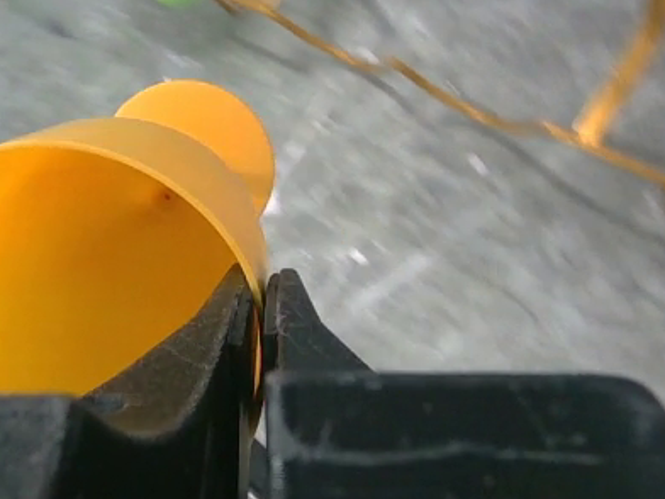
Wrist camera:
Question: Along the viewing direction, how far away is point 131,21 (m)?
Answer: 0.547

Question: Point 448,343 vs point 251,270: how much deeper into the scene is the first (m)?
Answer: 0.271

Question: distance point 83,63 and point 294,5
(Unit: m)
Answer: 0.201

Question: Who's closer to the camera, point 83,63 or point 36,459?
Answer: point 36,459

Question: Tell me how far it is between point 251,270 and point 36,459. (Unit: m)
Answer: 0.100

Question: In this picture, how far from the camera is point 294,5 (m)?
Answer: 0.490

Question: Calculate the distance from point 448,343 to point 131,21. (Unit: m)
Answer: 0.375

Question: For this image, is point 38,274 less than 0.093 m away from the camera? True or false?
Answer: false

